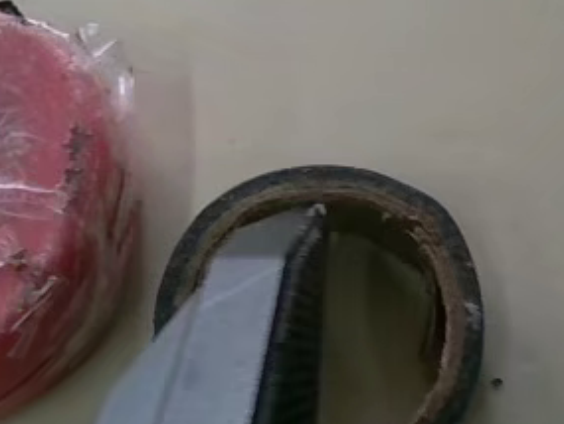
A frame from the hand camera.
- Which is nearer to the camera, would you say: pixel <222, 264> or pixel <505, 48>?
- Pixel <222, 264>.
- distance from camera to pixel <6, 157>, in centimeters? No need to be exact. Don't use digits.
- Ten centimetres.
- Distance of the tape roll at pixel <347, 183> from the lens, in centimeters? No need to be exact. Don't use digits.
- Ten centimetres.
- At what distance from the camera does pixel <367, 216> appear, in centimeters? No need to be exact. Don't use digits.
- Ten centimetres.
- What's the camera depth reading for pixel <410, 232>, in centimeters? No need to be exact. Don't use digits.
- Ten centimetres.
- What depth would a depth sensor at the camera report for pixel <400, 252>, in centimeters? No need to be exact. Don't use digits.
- Eleven centimetres.
